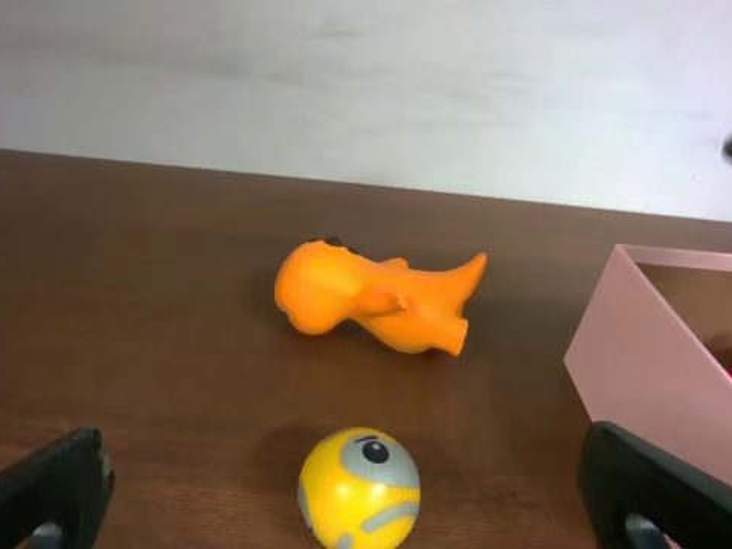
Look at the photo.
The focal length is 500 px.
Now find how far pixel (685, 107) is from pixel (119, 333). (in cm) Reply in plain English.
The distance from pixel (119, 333) to pixel (685, 107) is 62.7 centimeters.
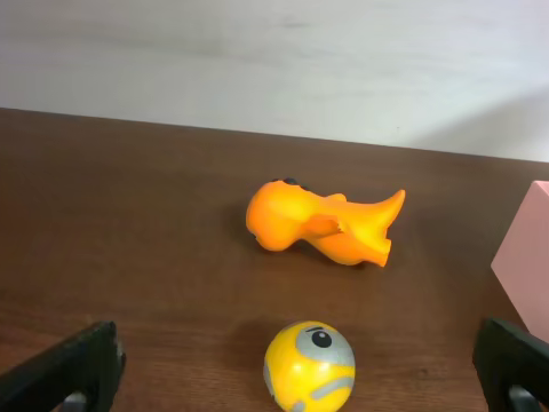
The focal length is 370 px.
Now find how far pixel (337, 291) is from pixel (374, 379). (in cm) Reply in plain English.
The distance from pixel (374, 379) to pixel (337, 291) is 8.6 centimeters.
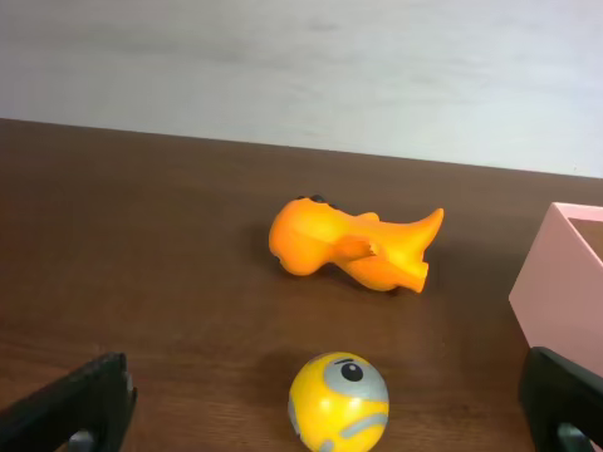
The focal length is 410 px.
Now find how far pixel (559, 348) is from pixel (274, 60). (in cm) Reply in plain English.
The distance from pixel (274, 60) to pixel (559, 348) is 47.8 centimeters.
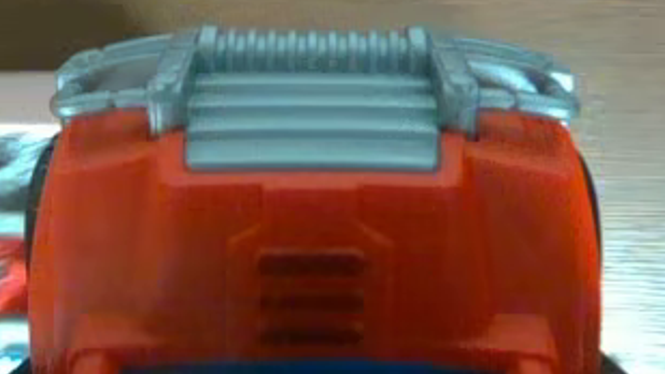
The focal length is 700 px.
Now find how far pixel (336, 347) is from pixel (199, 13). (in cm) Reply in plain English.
The distance from pixel (199, 13) to pixel (336, 347) is 22.8 centimeters.
